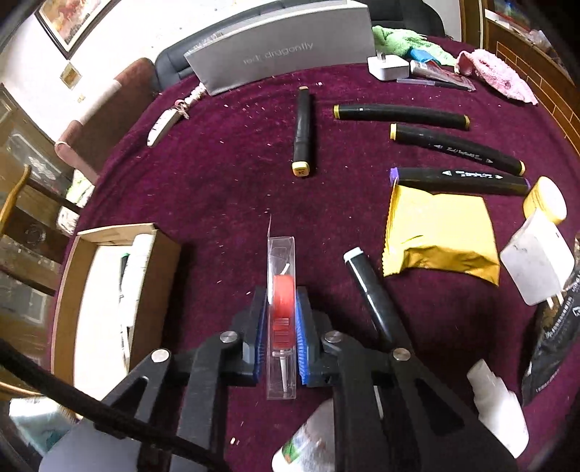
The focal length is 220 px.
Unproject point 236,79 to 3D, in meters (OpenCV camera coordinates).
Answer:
(-0.069, -0.255, 0.289)

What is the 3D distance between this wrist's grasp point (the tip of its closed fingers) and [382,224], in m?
0.084

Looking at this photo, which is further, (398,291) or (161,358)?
(398,291)

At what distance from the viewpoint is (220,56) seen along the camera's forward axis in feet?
0.811

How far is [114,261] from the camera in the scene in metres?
0.218

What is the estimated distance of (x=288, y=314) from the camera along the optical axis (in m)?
0.105

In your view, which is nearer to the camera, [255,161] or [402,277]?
[402,277]

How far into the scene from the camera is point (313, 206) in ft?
0.539

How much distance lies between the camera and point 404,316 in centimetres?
11.2

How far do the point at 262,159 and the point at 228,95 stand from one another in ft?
0.630

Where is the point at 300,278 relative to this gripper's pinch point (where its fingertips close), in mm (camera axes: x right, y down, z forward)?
(13, -10, 15)

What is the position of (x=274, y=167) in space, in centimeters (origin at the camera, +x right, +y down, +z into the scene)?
(-0.4, -6.3, 19.4)

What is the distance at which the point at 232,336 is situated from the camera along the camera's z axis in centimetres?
7.6

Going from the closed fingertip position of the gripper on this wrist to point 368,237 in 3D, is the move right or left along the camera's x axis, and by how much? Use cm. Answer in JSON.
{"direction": "right", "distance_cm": 5.8}

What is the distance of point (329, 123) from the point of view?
0.654 feet

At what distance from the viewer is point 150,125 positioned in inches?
14.37

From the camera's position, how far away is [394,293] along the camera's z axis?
120 mm

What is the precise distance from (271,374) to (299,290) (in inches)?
1.81

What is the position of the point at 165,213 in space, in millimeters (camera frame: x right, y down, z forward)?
(-124, -27, 220)

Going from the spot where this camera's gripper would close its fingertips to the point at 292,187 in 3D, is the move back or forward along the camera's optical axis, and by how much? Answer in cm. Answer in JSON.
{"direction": "forward", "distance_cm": 4.9}

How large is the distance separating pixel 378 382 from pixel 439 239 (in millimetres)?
81

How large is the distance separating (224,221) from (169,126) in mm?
260

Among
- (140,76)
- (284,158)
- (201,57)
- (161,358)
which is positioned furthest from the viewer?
(140,76)

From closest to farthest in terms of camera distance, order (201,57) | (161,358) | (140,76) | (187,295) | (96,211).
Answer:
(161,358) → (187,295) → (201,57) → (96,211) → (140,76)

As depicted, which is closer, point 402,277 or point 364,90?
point 402,277

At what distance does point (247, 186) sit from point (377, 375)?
17.4 centimetres

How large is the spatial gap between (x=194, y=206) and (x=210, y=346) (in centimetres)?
16.4
